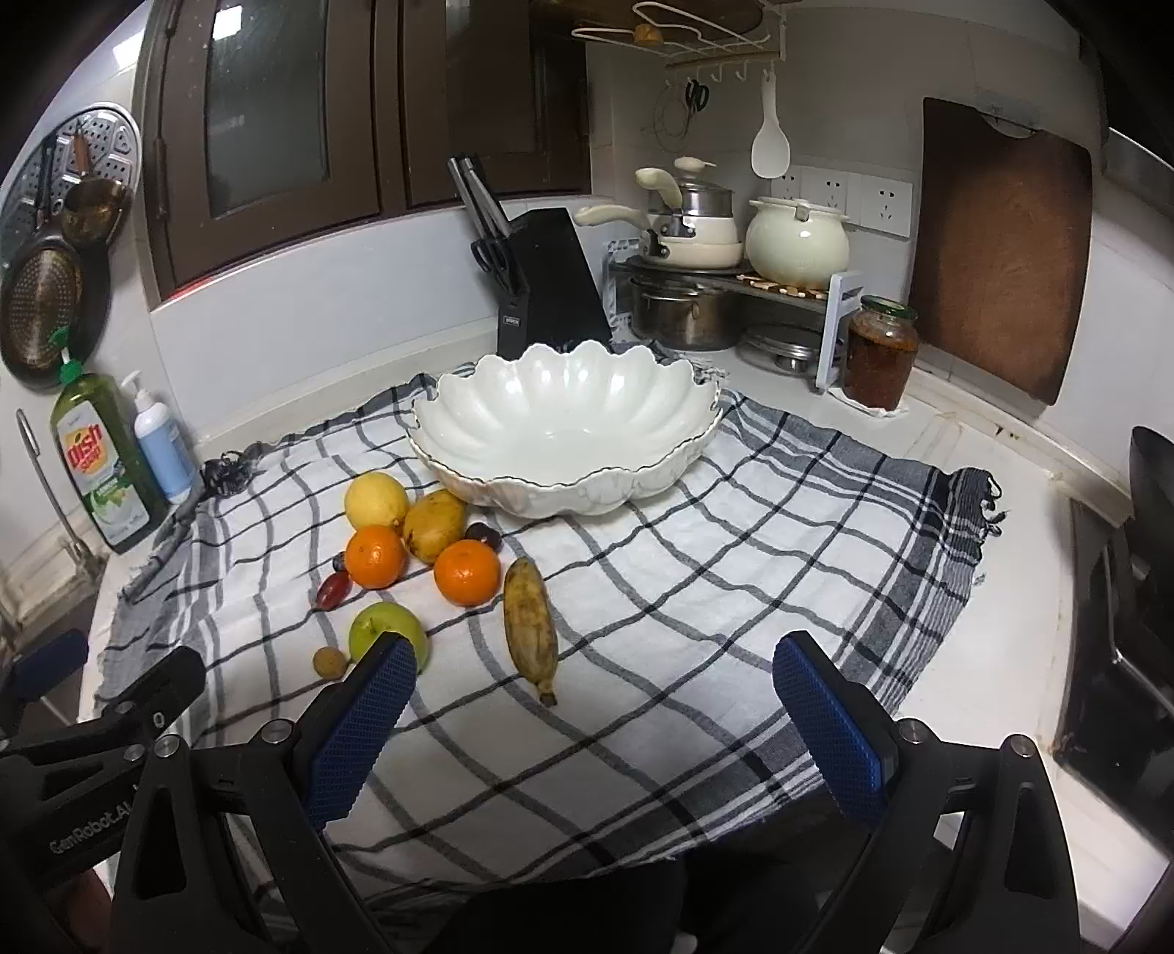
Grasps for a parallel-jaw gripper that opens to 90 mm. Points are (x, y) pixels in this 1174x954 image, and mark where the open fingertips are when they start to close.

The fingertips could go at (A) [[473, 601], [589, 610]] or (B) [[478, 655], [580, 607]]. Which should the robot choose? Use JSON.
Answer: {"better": "B", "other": "blocked"}

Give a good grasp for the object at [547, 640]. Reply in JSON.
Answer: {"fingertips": [[490, 638], [570, 622]]}

